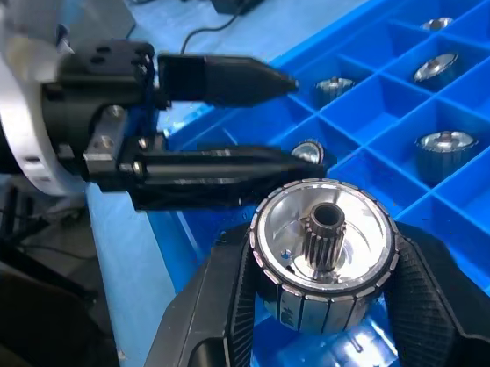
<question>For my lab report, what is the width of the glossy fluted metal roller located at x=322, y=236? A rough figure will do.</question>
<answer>It measures about 3 centimeters.</answer>
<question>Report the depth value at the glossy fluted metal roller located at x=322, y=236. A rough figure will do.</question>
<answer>Its depth is about 8 centimeters.</answer>
